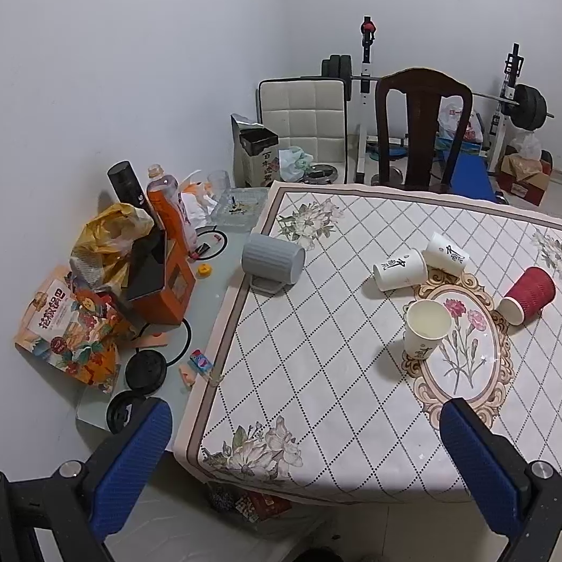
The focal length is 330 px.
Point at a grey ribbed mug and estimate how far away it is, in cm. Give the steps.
Position in the image: (273, 261)
Endpoints: (241, 256), (300, 274)
Size in pixels = √((300 - 241)² + (274 - 256)²) = 62 px
Actual size ≈ 11.7 cm
Depth = focal length × actual size / size in pixels = 330 × 11.7 / 62 = 62.3 cm
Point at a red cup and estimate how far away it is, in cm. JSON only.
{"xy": [533, 290], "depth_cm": 50.5}
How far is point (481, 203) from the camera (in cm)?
76.4
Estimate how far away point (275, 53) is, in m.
1.421
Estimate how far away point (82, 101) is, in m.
0.430
